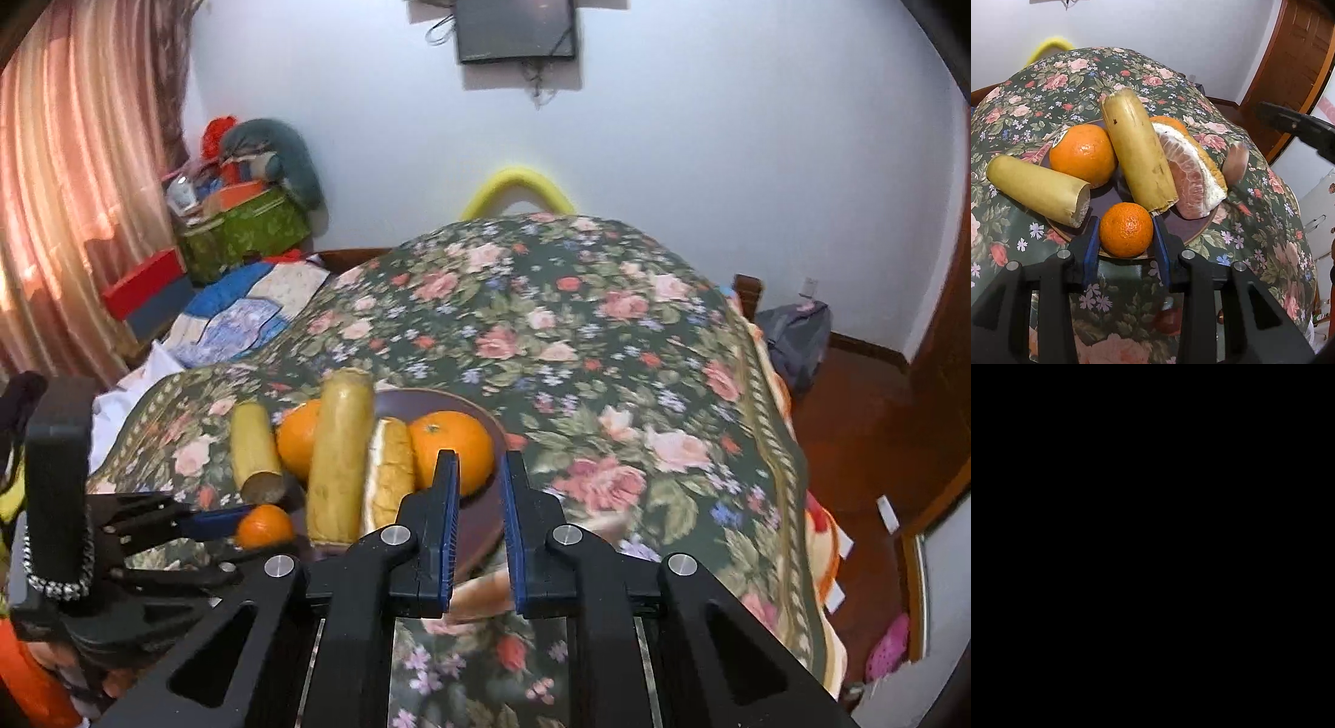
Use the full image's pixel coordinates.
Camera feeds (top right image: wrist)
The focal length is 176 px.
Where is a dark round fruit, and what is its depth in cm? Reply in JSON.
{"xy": [1168, 318], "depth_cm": 10.4}
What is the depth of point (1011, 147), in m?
0.211
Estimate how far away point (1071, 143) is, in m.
0.139
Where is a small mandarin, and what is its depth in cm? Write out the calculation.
Pixel: (1126, 229)
Edge pixels: (1099, 230), (1153, 230)
Span in pixels = 1153 − 1099 = 54 px
Real span ≈ 3.3 cm
Depth = focal length × real span / span in pixels = 176 × 3.3 / 54 = 10.8 cm
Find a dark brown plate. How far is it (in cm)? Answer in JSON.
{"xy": [1187, 231], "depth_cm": 13.5}
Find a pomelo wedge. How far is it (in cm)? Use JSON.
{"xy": [1190, 175], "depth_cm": 13.8}
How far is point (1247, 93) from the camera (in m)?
1.614
